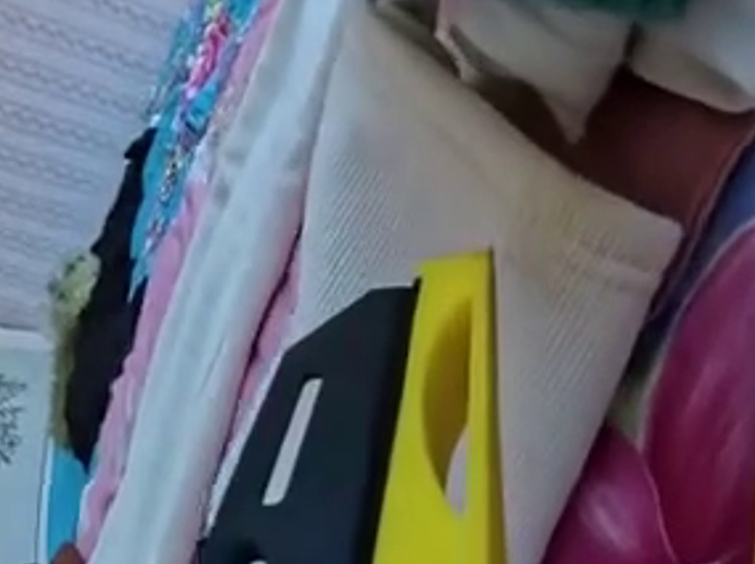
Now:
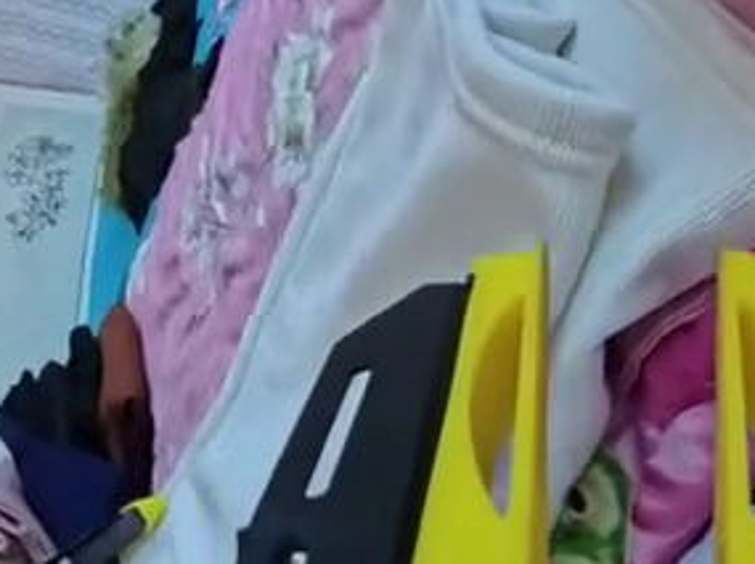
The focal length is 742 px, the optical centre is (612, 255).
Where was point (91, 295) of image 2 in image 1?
[46, 537]
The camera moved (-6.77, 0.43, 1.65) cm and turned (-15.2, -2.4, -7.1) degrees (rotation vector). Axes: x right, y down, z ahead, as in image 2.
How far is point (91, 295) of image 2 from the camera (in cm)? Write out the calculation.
In image 1: (46, 537)
Lens distortion: too large to triangulate
Estimated depth ≈ 143.9 cm
